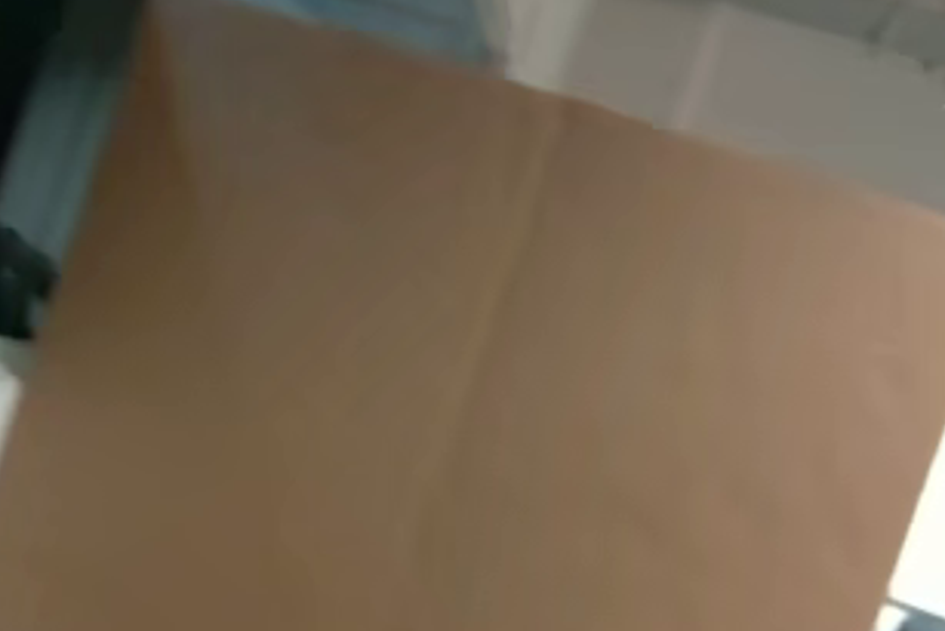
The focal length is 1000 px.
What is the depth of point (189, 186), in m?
0.944
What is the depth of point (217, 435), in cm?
93.9
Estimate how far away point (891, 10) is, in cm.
305.5
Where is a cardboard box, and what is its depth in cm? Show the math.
Position in the image: (494, 386)
Edges: (38, 352), (872, 613)
Apparent size = √((872 - 38)² + (613 - 352)²) = 874 px
Actual size ≈ 80.4 cm
Distance = focal length × actual size / apparent size = 1000 × 80.4 / 874 = 92.0 cm
